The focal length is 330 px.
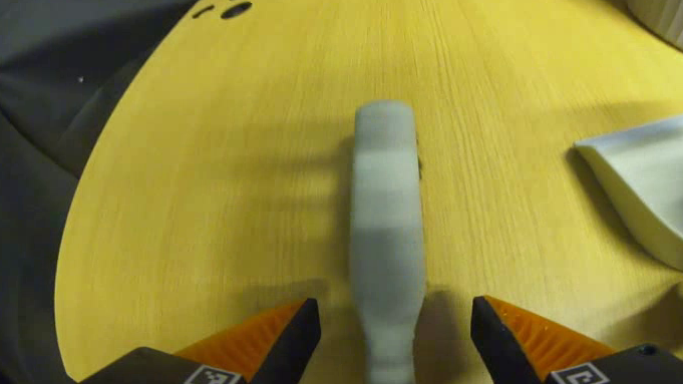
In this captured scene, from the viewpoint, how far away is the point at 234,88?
0.272m

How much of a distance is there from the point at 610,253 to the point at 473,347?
0.103m

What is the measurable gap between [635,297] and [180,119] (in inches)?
15.24

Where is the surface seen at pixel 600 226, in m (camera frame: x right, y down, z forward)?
(0.155, 0.029, 0.148)

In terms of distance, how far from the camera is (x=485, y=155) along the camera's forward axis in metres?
0.189

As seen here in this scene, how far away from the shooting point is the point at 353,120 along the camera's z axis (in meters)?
0.223

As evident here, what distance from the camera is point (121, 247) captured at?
0.222 m

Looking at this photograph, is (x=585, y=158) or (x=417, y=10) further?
(x=417, y=10)

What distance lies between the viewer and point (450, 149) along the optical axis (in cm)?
19.6

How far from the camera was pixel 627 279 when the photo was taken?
128 millimetres

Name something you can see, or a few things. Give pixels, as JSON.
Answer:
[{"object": "broom", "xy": [383, 215]}]

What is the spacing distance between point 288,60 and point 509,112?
204mm

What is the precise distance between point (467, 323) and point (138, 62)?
1.642ft

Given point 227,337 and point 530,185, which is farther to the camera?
point 530,185

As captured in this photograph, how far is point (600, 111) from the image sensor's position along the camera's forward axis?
183 mm

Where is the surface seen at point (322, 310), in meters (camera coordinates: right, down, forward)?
(-0.012, 0.075, 0.167)

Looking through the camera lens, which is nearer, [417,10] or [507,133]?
[507,133]

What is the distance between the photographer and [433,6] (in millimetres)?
277
